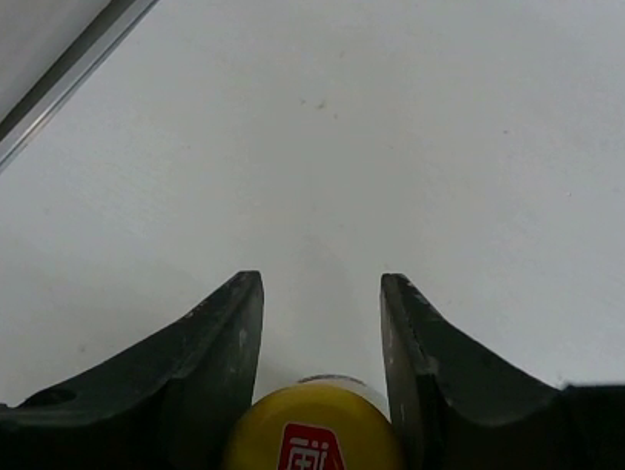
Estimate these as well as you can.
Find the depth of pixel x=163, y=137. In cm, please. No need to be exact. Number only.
34
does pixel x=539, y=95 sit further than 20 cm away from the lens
Yes
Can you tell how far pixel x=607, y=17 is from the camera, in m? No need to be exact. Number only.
0.35
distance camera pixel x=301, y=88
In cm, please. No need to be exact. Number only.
34
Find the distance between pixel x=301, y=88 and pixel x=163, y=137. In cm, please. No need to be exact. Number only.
8
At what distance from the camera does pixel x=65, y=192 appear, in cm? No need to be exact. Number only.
33
